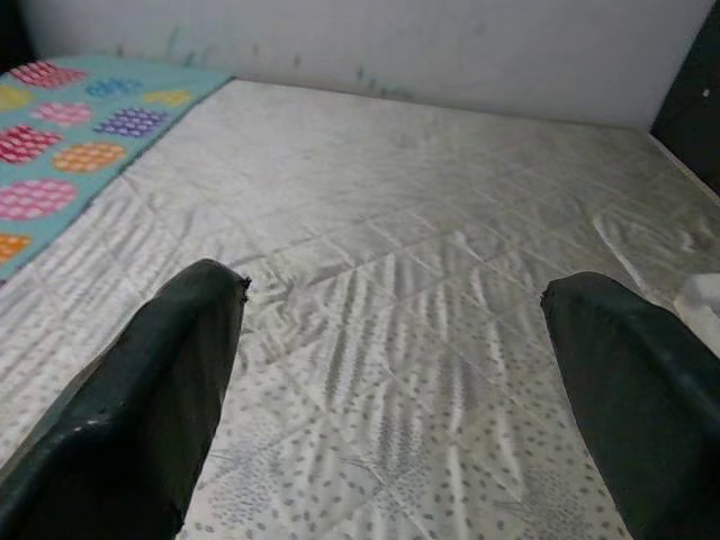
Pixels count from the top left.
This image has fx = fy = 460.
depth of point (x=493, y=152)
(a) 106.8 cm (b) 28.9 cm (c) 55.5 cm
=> a
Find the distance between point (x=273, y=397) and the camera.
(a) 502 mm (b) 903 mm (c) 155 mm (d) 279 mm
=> a
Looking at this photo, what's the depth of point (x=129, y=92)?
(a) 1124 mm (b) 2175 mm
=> a
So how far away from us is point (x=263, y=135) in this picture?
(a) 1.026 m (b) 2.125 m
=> a
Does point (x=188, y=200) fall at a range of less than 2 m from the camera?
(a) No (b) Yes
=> b
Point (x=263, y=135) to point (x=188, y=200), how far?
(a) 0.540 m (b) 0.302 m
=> b
